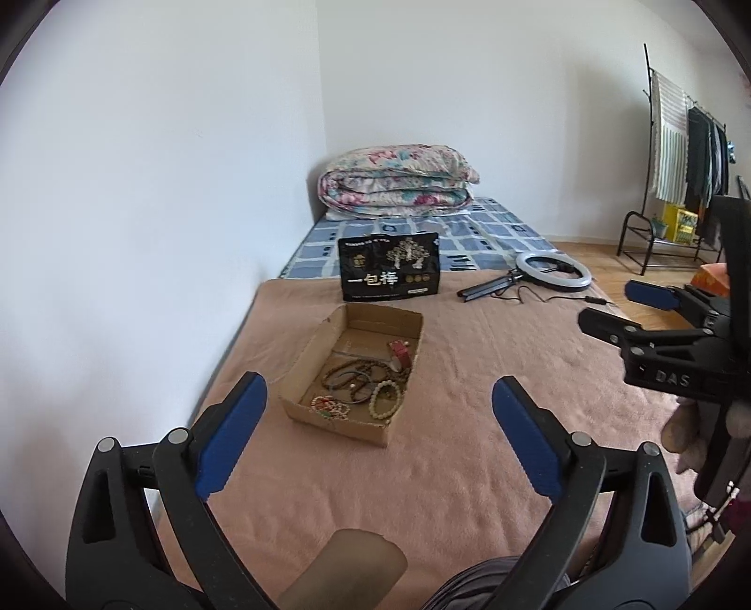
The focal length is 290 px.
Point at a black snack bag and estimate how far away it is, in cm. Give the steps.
Position in the image: (381, 268)
Edges: (340, 269), (439, 264)
Size in the image = √((439 - 340)² + (269 - 264)²) = 99 px
Physical size ≈ 22.9 cm
Distance from the camera = focal length × physical size / size in the image = 290 × 22.9 / 99 = 67.1 cm
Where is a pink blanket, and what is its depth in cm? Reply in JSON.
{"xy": [449, 492], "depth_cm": 29.8}
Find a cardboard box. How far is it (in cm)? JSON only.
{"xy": [361, 329], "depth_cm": 58.9}
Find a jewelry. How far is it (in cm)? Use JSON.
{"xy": [387, 382], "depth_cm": 44.3}
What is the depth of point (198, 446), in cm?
6.8
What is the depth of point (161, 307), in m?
0.367
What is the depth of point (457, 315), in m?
0.621
